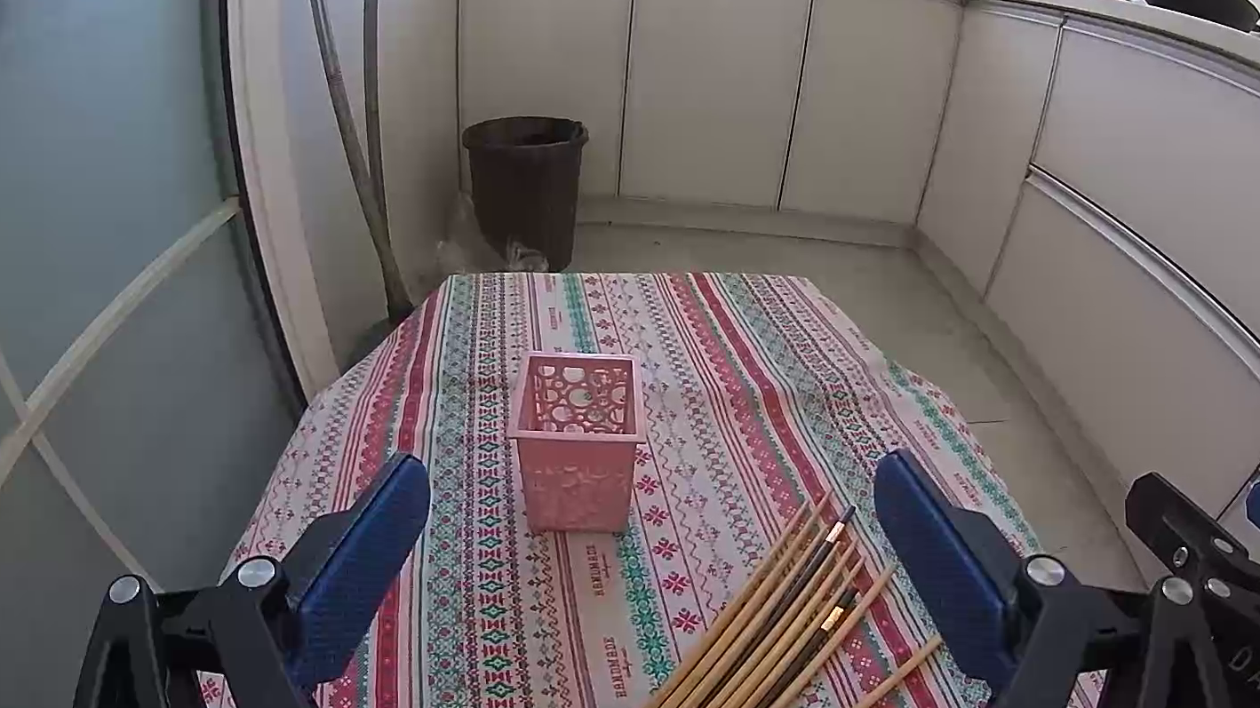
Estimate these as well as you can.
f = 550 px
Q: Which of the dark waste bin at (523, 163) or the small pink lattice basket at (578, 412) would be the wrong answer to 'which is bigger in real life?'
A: the small pink lattice basket
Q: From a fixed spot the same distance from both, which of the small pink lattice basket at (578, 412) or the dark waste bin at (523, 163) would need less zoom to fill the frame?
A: the dark waste bin
